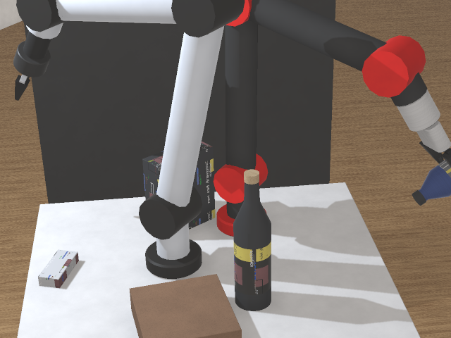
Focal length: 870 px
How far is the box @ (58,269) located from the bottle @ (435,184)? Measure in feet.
approx 2.7 feet
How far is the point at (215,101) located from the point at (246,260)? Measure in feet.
approx 2.4 feet
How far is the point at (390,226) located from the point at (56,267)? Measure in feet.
approx 5.7 feet
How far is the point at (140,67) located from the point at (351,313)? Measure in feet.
approx 3.0 feet
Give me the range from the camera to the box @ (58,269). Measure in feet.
Its depth is about 6.2 feet.
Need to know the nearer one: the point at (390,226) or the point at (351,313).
It looks like the point at (351,313) is nearer.
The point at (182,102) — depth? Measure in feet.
Its depth is about 5.6 feet.
